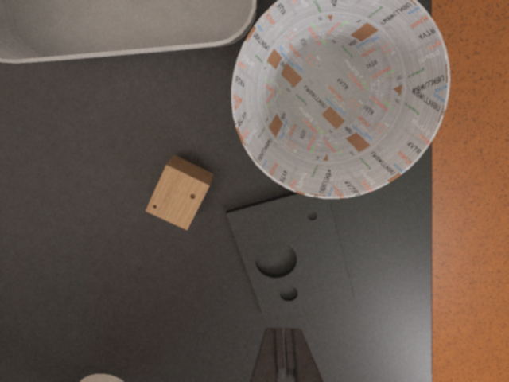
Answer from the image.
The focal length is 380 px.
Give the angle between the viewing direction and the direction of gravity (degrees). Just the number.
21
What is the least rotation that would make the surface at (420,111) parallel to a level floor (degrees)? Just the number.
62
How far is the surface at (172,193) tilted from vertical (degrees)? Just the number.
90
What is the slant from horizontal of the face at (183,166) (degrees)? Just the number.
90
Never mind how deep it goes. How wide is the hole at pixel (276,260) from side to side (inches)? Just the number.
2.1
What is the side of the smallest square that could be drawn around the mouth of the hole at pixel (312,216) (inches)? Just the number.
0.4
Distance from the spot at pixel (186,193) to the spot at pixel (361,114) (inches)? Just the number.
8.5
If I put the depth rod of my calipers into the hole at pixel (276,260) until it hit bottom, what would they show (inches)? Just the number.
0.4
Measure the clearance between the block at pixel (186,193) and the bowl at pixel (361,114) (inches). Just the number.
3.1
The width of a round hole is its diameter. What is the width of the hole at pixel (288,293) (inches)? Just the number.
0.9
